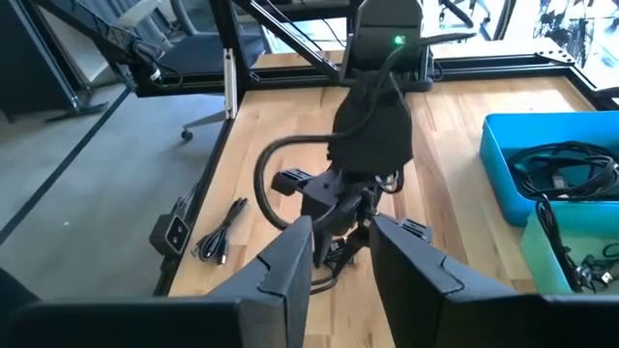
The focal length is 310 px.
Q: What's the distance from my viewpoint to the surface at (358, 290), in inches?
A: Close to 16 inches.
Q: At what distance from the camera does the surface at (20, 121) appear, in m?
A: Somewhere near 2.47 metres.
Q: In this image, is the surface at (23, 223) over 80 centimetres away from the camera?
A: Yes.
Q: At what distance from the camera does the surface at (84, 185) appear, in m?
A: 1.86 metres from the camera.
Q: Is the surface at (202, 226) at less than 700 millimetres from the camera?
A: Yes.
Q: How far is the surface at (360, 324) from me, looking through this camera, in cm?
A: Looks like 38 centimetres.
